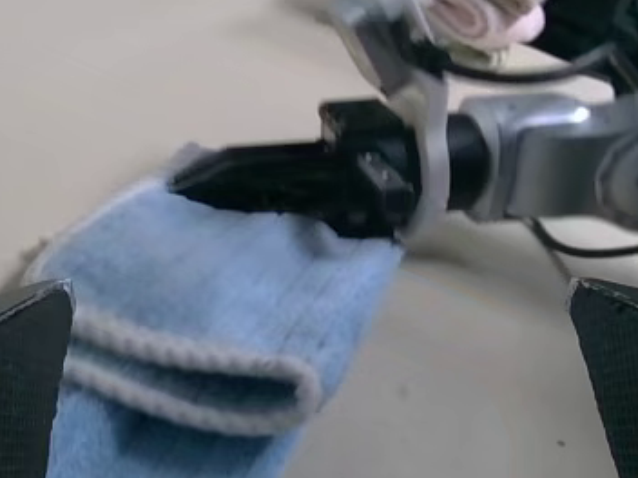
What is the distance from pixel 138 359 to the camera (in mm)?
213

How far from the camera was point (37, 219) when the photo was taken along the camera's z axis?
0.290 meters

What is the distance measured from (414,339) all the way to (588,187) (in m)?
0.109

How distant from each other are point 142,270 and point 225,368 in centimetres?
5.3

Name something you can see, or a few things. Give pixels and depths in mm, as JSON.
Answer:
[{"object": "towel", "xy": [220, 330], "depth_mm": 223}]

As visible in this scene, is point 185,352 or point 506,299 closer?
point 185,352

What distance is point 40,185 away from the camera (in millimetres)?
310

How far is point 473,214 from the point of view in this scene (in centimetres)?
34.3

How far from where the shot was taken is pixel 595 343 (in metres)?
0.098

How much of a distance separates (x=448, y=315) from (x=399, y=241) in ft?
0.127

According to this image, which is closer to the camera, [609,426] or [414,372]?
[609,426]

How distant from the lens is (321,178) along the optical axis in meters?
0.303

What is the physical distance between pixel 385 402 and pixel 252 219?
0.311 ft

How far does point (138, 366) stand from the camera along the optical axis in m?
0.214

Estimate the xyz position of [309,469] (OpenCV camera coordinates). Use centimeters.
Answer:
(-0.3, 7.2, 22.3)

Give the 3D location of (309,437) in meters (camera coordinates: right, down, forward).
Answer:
(-0.004, 0.065, 0.235)

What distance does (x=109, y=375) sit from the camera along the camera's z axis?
0.211 m

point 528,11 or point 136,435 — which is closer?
point 136,435
